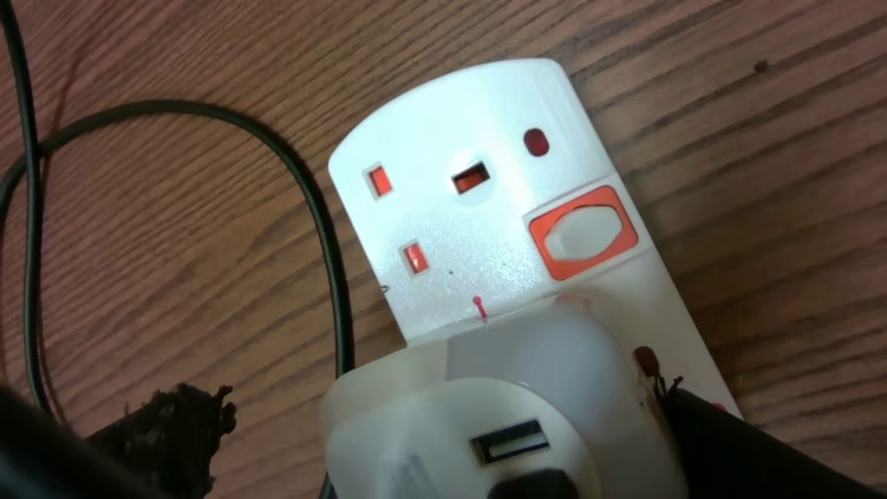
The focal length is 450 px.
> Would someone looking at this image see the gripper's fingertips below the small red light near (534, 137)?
yes
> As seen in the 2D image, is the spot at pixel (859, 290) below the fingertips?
no
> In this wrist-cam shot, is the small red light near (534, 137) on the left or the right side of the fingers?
right
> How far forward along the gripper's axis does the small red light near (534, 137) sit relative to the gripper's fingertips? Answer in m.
0.03
